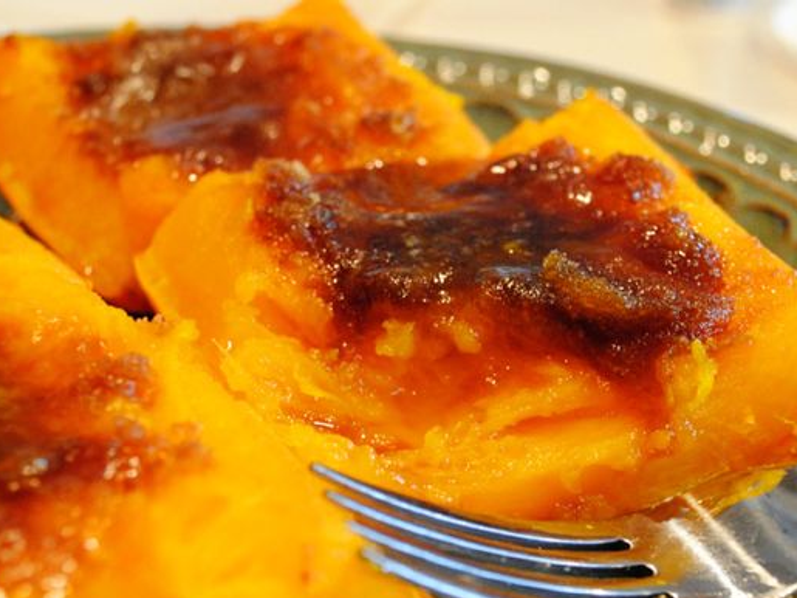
Input: How far does the roasted squash slice at column 522, row 323 lie from the point of view of this shot in centimetres?
Output: 24.1
Input: wondering how long the caramelized brown sugar topping at column 508, row 251 is
In centimetres, please.
Output: 6.8
